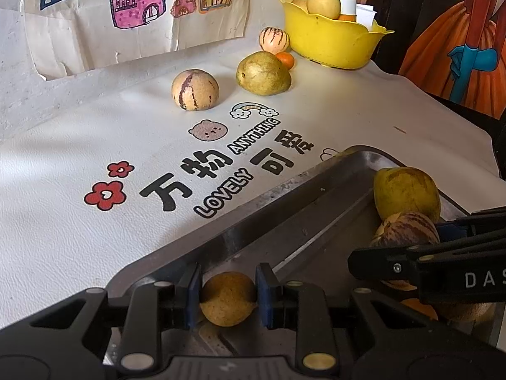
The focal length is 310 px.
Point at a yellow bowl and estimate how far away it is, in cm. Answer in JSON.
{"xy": [340, 44], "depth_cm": 44.5}
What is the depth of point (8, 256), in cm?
16.6
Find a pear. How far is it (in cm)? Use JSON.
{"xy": [263, 74], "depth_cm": 34.1}
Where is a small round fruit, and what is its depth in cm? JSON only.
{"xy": [194, 88], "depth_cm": 30.1}
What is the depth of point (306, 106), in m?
0.374
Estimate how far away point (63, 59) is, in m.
0.243
